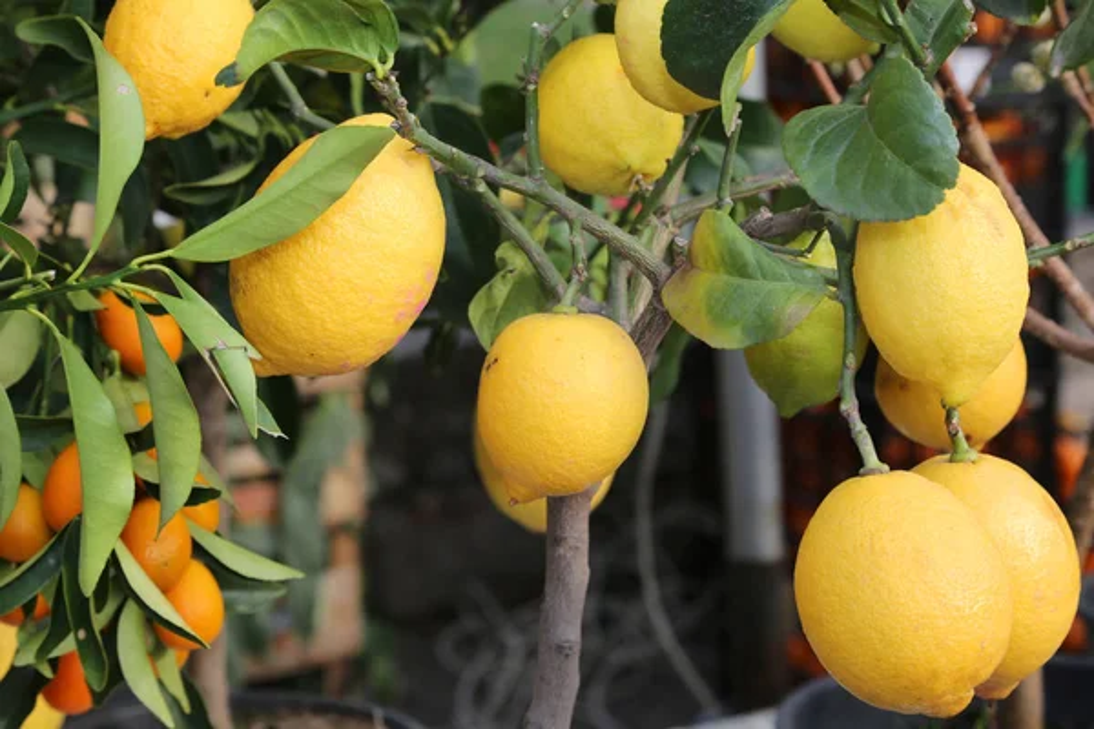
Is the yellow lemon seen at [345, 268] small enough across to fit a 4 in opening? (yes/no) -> Yes
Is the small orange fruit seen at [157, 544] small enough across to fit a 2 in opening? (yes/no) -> Yes
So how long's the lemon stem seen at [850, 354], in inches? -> Roughly 3.5 in
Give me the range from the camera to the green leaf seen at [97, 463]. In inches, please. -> Roughly 28.1 in
